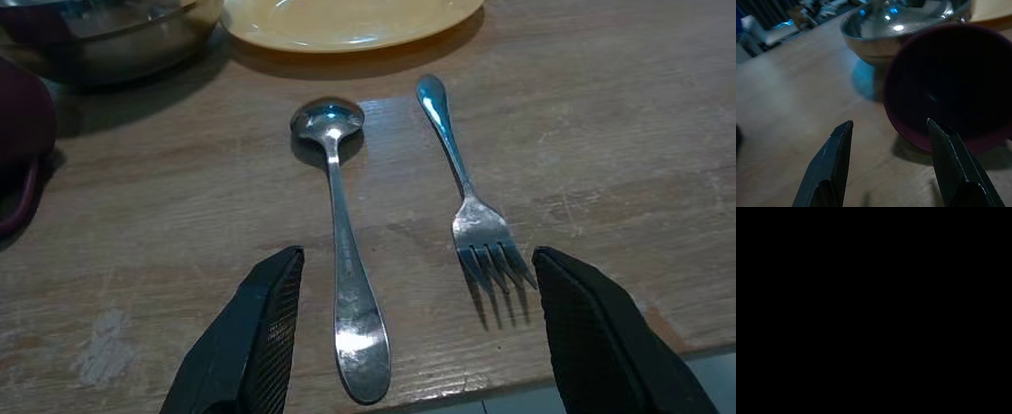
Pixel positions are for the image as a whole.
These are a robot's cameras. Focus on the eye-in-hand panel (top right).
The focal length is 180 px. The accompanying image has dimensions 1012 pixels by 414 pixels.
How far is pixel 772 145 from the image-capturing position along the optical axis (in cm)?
20.3

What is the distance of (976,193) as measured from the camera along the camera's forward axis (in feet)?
0.209

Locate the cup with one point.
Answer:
(951, 86)

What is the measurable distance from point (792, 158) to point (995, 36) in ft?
0.661

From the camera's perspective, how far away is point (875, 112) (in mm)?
194

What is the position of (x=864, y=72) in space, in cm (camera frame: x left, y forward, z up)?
(1.6, 25.7, 4.4)

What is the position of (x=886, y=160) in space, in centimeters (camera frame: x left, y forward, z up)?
(-0.9, 14.8, -4.8)

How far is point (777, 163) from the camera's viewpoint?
0.601 feet

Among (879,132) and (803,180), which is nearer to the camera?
(803,180)

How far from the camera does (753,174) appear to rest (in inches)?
7.10

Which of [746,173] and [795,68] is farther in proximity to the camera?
[795,68]

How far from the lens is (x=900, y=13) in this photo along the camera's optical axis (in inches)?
10.02

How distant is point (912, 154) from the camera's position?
147 millimetres

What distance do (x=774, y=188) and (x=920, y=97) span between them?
0.161 meters

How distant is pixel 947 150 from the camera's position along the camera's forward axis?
7.6 cm

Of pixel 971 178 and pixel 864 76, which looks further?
pixel 864 76

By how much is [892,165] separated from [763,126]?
187 millimetres

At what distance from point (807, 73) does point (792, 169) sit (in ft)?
0.600
